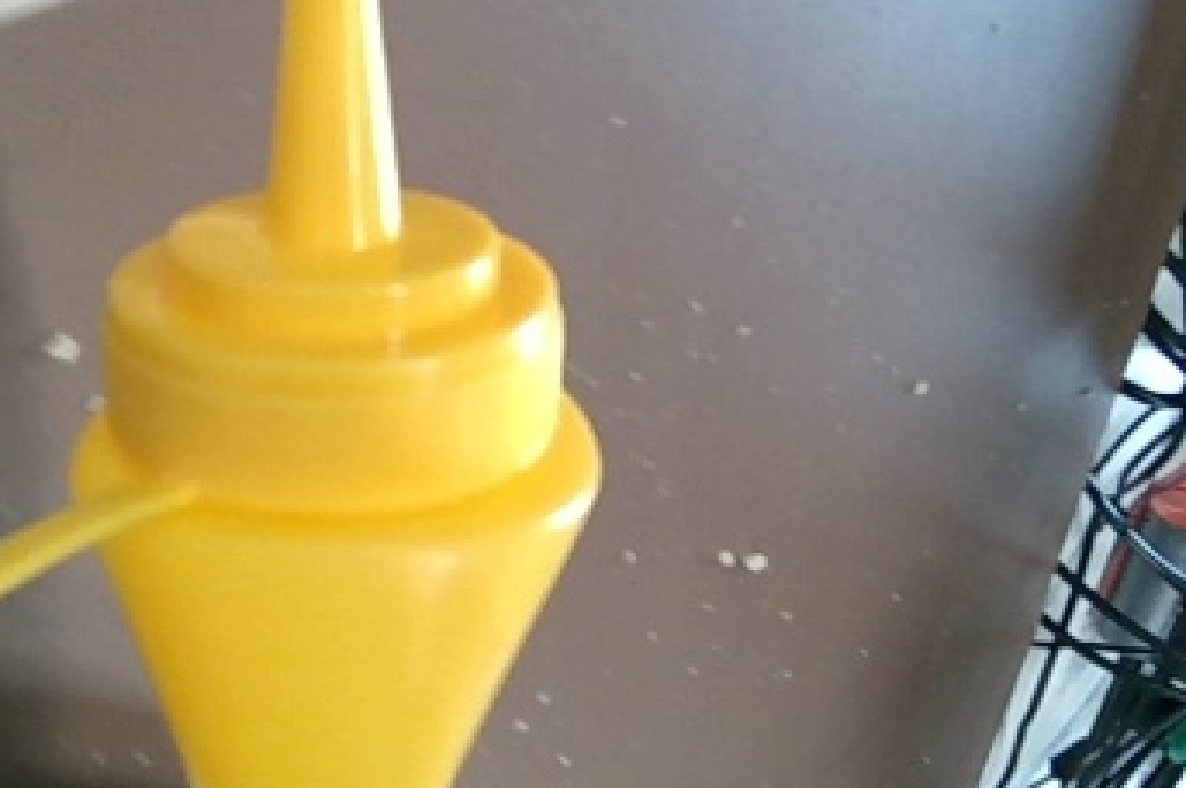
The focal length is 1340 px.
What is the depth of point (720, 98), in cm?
29.4
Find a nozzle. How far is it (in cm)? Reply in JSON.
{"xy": [333, 177], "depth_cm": 10.5}
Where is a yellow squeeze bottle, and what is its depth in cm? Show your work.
Location: (333, 347)
Endpoints: (123, 591), (595, 454)
Apparent size = sqrt((595 - 123)**2 + (591 - 454)**2) = 491 px
Real size ~ 4.0 cm
Distance = focal length * real size / apparent size = 1340 * 4.0 / 491 = 10.9 cm
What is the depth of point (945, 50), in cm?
34.1
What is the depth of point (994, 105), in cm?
36.9
